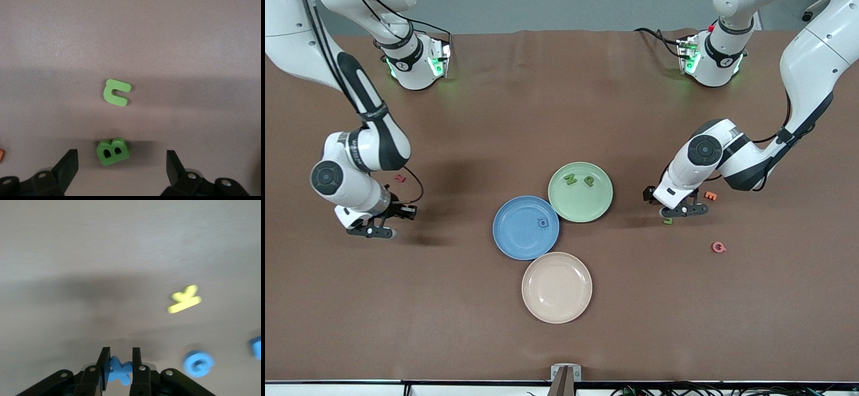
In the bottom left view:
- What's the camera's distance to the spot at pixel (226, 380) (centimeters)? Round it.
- 20 cm from the camera.
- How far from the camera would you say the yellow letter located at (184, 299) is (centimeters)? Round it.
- 17 cm.
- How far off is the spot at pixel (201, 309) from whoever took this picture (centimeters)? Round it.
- Maybe 18 cm.
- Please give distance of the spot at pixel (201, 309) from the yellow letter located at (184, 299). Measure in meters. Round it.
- ~0.03 m
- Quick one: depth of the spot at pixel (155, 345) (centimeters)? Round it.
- Approximately 19 cm.
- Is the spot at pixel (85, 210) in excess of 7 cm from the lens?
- Yes.
